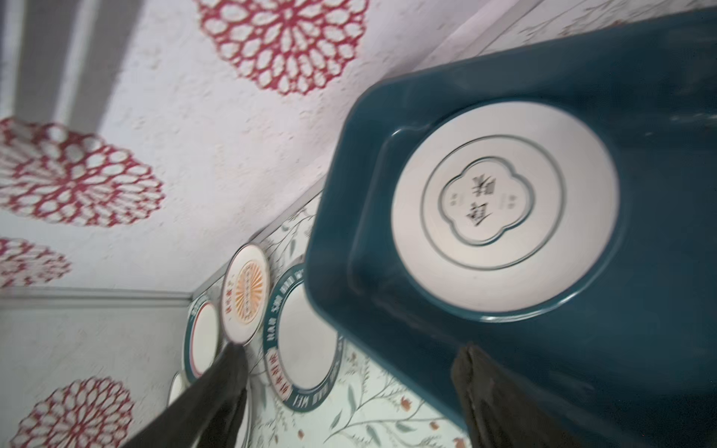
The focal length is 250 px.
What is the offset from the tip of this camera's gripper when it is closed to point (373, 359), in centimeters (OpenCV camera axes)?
(1.6, 6.0, 11.4)

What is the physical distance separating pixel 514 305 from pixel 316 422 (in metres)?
0.285

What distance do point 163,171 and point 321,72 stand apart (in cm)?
27.4

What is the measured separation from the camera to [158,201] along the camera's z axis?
42.1 centimetres

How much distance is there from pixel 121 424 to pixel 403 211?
763 mm

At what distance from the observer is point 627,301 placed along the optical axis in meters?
0.171

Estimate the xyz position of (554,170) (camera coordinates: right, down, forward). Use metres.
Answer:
(0.155, -0.035, 0.196)

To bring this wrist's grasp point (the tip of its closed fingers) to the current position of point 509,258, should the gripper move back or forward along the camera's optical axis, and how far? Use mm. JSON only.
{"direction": "forward", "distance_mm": 110}

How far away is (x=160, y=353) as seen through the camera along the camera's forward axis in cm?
64.7

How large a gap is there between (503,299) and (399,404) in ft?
0.503

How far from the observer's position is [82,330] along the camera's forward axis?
0.567 m

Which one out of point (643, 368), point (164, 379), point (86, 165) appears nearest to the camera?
point (643, 368)

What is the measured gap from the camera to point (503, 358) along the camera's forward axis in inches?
8.21

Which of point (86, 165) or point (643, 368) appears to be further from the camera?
point (86, 165)

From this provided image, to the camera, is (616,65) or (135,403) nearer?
(616,65)

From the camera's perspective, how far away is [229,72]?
0.948 feet

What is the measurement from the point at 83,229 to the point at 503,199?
631 mm

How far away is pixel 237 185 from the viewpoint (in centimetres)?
43.6

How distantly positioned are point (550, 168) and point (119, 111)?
17.69 inches

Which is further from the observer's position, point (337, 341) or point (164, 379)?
point (164, 379)

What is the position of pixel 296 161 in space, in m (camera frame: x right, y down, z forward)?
(-0.102, -0.090, 0.425)

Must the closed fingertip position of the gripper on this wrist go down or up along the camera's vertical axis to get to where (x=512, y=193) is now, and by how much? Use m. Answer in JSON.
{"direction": "up", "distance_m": 0.069}

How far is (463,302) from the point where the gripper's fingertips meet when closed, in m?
0.148

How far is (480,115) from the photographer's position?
0.781 feet

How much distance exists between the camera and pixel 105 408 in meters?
0.540

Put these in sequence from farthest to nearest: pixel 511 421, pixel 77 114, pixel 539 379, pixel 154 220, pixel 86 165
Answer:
1. pixel 154 220
2. pixel 86 165
3. pixel 77 114
4. pixel 539 379
5. pixel 511 421

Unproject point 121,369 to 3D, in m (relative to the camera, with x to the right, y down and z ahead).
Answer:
(-0.550, 0.334, 0.583)
